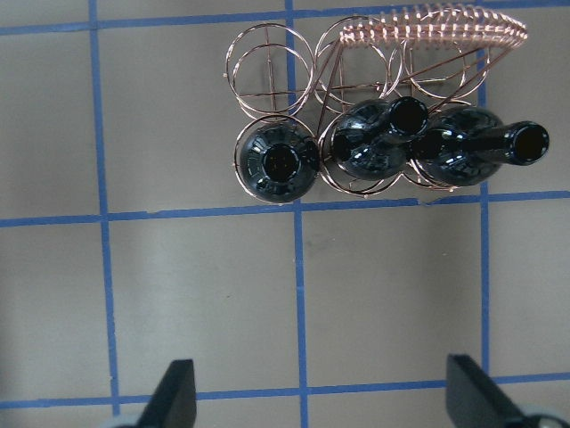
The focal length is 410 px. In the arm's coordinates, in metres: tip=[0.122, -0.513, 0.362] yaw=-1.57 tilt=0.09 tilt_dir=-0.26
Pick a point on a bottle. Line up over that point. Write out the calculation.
Bottle: pixel (372, 134)
Where the gripper would land: (291, 257)
Error right in the picture ≈ 0.059 m
Error up in the picture ≈ 0.119 m
Picture right, in the arm's axes = (cos(yaw), sin(yaw)) = (cos(-1.57), sin(-1.57)) = (0.001, -1.000)
Picture up, in the arm's axes = (-sin(yaw), cos(yaw)) = (1.000, 0.001)
Move = error right × picture right + error up × picture up = 0.059 × (0.001, -1.000) + 0.119 × (1.000, 0.001) = (0.119, -0.059) m
Goal = tip + move = (0.122, -0.513) + (0.119, -0.059) = (0.241, -0.572) m
Length of the move = √(0.119² + (-0.059)²) = 0.133 m
Lined up to begin with (within 0.02 m)? 0.133 ≥ 0.02, so no
